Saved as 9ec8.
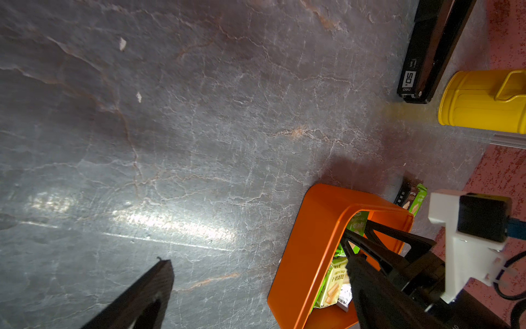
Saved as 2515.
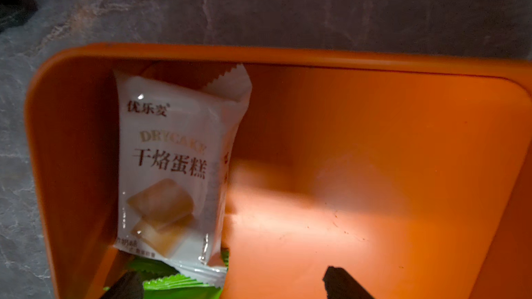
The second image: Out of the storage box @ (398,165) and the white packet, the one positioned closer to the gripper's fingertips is the white packet.
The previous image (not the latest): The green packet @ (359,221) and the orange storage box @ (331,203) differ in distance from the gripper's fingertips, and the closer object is the orange storage box.
